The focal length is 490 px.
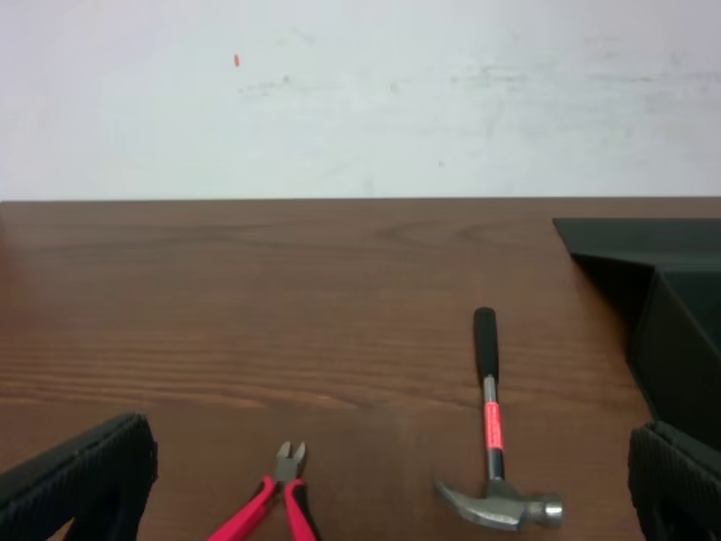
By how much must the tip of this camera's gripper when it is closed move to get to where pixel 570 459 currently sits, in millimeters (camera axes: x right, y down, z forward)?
(116, 76, 179)

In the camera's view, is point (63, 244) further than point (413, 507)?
Yes

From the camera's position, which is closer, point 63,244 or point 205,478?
point 205,478

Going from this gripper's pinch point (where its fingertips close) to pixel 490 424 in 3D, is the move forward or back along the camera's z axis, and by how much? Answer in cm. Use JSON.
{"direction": "forward", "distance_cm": 18.8}

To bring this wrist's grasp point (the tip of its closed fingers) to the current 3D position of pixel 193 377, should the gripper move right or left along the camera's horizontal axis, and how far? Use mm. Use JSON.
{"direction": "left", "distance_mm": 126}

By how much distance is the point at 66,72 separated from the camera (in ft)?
1.897

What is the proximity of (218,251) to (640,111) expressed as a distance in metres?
0.479

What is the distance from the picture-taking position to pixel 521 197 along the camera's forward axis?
582mm

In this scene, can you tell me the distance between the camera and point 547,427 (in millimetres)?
295

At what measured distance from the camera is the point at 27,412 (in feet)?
1.125

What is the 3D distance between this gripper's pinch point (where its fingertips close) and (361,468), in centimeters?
20.3

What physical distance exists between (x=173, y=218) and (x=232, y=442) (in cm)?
37.3

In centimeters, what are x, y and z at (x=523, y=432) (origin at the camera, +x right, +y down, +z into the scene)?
(10.1, 10.0, 29.3)

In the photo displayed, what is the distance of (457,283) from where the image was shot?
1.446 ft

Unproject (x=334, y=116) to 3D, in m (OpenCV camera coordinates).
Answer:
(-0.029, -0.176, 0.560)

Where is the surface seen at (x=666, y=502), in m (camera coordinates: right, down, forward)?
(0.053, 0.040, 0.080)

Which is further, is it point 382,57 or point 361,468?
point 382,57

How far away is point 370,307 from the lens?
41.8cm

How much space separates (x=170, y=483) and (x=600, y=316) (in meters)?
0.331

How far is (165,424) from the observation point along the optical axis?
323 mm

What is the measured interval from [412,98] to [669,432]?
1.660ft

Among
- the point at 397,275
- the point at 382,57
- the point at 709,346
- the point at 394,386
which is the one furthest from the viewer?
the point at 382,57

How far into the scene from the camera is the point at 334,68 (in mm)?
533

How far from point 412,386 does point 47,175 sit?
22.86 inches

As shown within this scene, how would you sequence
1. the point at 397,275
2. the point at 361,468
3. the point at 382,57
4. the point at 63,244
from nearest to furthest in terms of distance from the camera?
the point at 361,468 → the point at 397,275 → the point at 382,57 → the point at 63,244

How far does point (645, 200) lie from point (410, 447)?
0.444 metres

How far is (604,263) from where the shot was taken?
1.419ft
